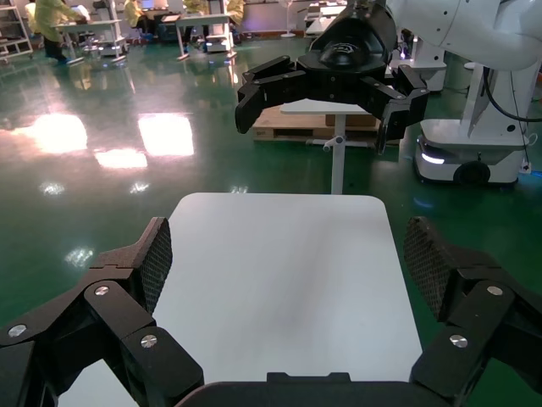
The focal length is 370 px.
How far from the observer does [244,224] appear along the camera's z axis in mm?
808

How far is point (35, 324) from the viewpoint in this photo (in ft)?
0.305

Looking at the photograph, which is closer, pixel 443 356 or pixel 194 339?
pixel 443 356

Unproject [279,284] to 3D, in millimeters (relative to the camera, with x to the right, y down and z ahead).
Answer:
(14, 146, 664)

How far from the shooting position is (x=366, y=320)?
606mm

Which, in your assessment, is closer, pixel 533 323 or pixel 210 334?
pixel 533 323

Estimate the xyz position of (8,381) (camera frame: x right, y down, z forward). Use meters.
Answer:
(-0.056, 0.038, 0.075)

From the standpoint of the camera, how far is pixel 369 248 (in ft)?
2.503

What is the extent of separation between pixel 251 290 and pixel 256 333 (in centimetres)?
9.1

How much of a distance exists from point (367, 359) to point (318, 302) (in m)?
0.124

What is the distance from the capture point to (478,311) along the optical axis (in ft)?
0.313

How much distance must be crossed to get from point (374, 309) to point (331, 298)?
0.074 meters

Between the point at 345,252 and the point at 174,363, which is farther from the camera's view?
the point at 345,252

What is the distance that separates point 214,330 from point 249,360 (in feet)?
0.249

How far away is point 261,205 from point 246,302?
0.293 meters

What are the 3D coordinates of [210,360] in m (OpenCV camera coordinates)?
(-0.089, 0.230, 0.532)

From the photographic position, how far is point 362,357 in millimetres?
551

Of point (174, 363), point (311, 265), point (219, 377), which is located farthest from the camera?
point (311, 265)

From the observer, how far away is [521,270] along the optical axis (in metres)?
1.426

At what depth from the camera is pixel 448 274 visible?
0.397 ft

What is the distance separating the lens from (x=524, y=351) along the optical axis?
100 mm

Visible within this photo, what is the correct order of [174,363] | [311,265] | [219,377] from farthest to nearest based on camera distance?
[311,265], [219,377], [174,363]

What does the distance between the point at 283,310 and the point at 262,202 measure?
32.6 centimetres
